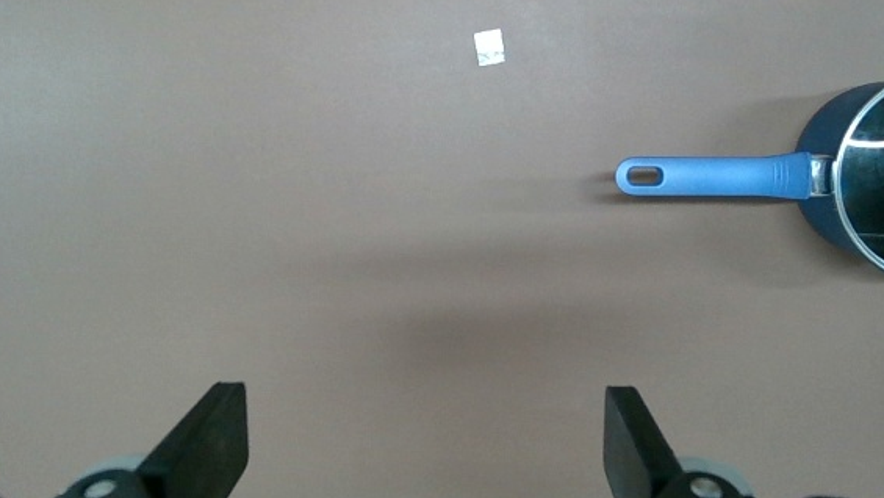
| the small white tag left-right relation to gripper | right |
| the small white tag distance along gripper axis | 16.2 inches |
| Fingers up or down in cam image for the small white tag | up |
